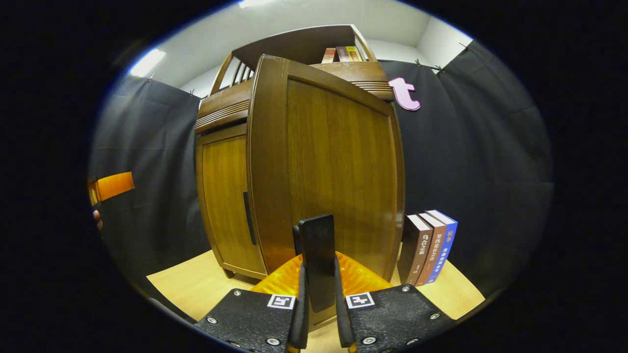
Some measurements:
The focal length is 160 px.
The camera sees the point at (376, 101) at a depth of 0.26 m.
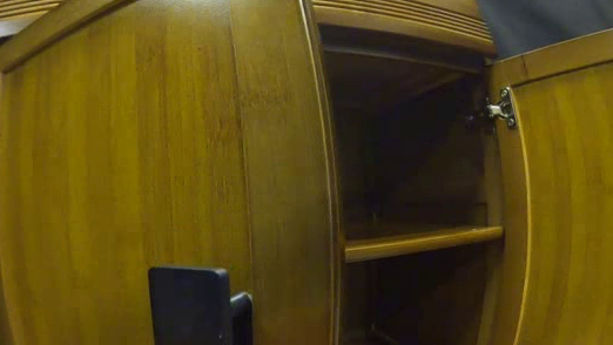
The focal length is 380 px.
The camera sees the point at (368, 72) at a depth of 0.46 m.
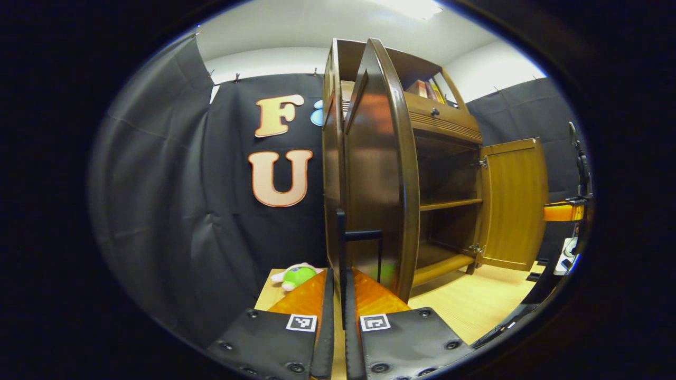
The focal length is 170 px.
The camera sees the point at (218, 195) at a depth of 0.72 m.
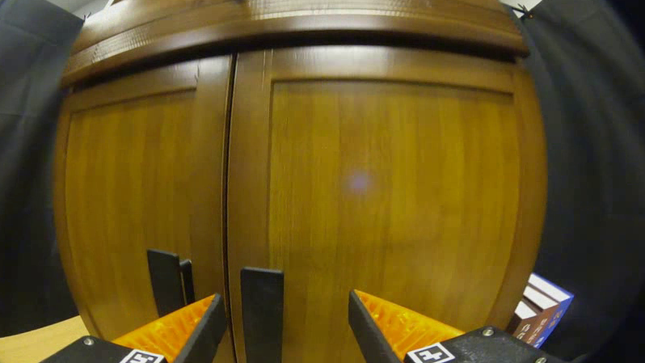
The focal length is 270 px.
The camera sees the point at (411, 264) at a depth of 0.20 m.
